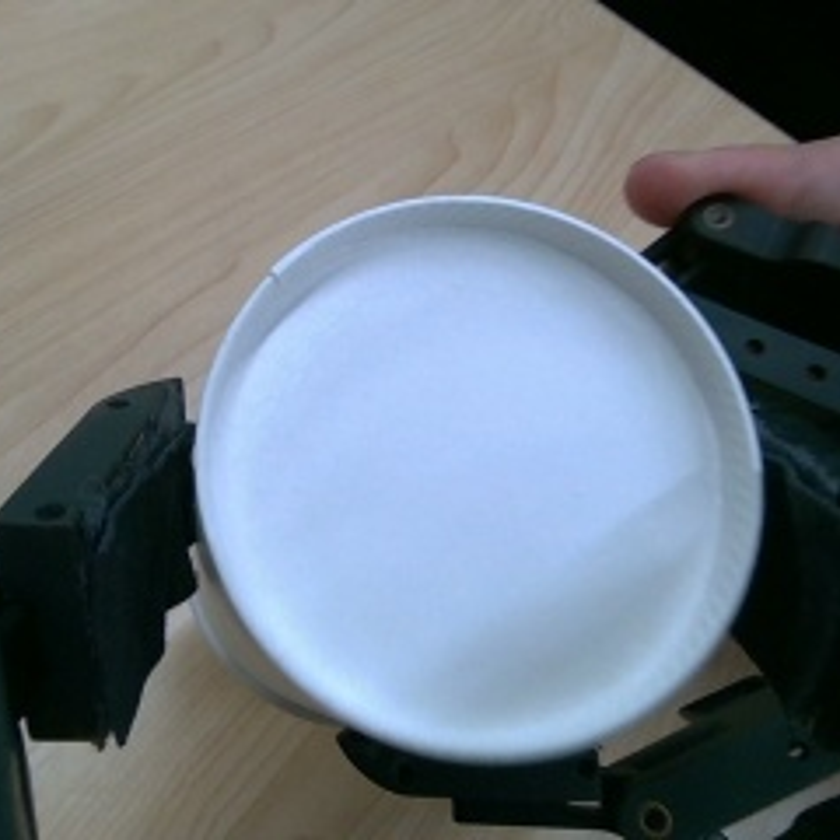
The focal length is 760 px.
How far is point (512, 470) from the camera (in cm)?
8.7
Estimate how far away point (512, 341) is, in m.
0.09
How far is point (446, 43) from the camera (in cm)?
38.1
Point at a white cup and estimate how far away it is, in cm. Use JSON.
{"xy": [481, 456], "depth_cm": 8.8}
